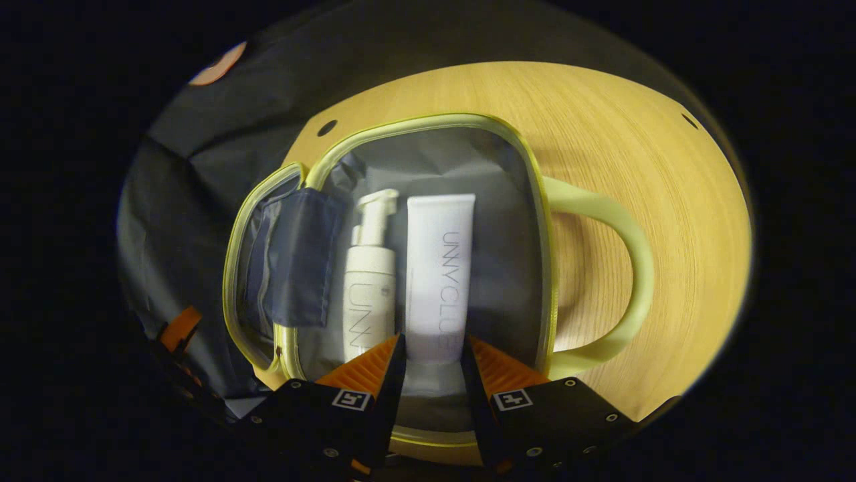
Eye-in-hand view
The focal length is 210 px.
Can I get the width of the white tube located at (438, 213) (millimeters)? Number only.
39
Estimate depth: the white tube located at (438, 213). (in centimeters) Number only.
13.4
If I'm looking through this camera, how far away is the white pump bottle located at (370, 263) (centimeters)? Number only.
16.4
